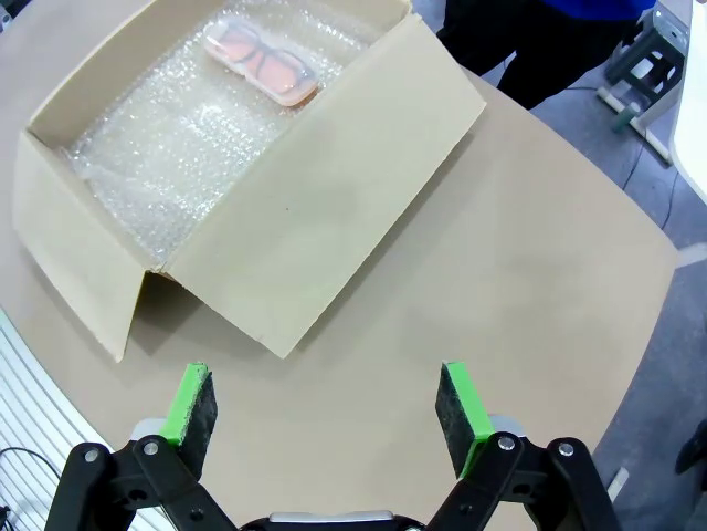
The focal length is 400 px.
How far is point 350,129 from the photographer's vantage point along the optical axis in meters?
0.336

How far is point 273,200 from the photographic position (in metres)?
0.316

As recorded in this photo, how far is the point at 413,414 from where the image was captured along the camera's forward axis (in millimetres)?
369

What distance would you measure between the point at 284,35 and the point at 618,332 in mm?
532

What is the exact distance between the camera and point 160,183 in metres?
0.391

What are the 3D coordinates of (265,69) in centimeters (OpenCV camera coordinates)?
(-9.8, -22.7, 40.1)

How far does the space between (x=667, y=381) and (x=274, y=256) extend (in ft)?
5.277

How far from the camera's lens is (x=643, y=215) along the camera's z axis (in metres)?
0.417

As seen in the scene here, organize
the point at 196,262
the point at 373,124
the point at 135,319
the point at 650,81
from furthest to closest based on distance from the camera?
the point at 650,81 → the point at 135,319 → the point at 373,124 → the point at 196,262

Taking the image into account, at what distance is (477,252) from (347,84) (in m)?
0.210

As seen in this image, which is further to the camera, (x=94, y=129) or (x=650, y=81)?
(x=650, y=81)

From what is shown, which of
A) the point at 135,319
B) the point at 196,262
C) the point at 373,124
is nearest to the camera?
the point at 196,262

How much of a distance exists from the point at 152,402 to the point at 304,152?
0.287 m

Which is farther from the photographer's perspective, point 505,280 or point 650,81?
point 650,81

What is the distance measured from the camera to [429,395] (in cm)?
37.2

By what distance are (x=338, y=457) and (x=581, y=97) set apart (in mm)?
1652

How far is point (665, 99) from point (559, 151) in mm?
1313

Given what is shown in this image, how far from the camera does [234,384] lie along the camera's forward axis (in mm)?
368

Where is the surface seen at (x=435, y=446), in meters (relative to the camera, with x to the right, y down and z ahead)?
(0.080, 0.169, 0.363)

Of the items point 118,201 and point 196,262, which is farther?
point 118,201

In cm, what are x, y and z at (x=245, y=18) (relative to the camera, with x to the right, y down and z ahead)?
(-14.0, -32.9, 43.3)

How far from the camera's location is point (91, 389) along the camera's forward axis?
360 mm

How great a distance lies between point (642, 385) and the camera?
1.179m
